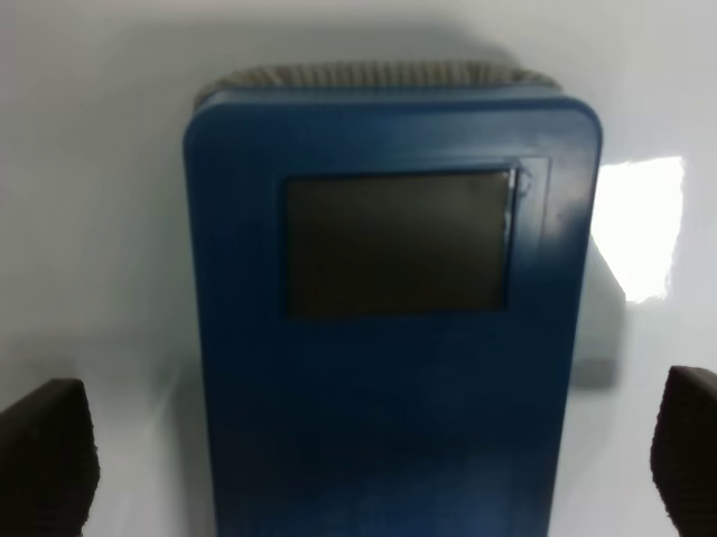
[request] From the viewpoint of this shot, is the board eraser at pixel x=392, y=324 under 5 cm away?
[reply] no
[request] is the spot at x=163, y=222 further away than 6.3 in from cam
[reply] no
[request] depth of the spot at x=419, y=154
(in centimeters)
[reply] 8.9 cm
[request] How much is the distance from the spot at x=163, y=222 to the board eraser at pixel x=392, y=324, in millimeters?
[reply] 41 mm
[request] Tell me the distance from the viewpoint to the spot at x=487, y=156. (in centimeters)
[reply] 9.0 cm
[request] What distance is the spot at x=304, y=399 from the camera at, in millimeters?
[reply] 100 mm
